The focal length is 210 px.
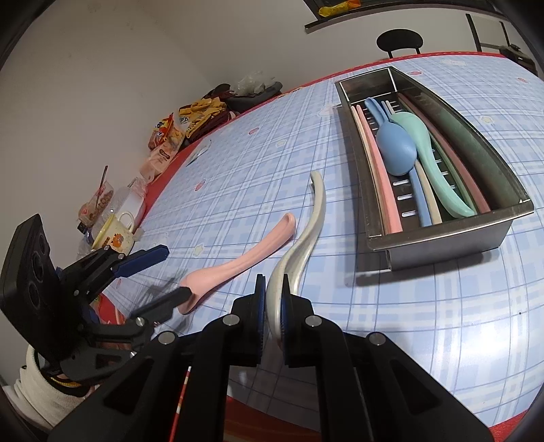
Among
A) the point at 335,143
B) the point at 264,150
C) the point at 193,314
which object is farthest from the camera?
the point at 264,150

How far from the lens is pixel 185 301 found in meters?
0.15

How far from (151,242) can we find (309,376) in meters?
0.36

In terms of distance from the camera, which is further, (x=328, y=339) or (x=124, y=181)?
(x=124, y=181)

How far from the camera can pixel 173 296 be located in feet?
0.47

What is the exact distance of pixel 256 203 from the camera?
0.23 meters

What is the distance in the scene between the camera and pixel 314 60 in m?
0.90

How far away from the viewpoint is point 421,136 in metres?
0.13

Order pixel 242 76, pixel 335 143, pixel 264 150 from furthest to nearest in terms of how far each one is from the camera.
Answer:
1. pixel 242 76
2. pixel 264 150
3. pixel 335 143

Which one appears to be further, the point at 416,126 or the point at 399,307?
the point at 416,126

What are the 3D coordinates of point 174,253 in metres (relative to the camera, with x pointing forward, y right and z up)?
(0.271, -0.136, -0.038)

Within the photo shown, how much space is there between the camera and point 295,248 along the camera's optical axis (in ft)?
0.47

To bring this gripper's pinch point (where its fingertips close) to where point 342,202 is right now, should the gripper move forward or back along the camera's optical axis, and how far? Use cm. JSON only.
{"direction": "forward", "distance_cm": 3.4}

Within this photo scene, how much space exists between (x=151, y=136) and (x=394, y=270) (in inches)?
42.57

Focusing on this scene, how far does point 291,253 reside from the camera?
13.9 centimetres

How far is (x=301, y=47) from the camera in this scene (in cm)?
85.5

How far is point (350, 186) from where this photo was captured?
16.9 centimetres

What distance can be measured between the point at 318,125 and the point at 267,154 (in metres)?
0.09

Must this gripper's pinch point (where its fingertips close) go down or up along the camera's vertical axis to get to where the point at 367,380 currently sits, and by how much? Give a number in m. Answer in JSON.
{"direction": "down", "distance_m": 0.018}

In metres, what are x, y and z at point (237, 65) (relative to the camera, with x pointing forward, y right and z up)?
(1.029, -0.208, 1.019)

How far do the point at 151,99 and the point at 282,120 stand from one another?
922 millimetres

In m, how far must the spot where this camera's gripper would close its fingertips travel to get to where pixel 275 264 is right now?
0.04

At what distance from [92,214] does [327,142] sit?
0.58 m

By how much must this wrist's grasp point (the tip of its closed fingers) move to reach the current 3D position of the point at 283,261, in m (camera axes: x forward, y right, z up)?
(0.006, 0.007, 0.013)

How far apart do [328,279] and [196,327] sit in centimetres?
12.4

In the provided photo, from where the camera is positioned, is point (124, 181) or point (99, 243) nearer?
point (99, 243)

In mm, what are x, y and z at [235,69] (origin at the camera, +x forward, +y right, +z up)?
(1052, -223, 1005)
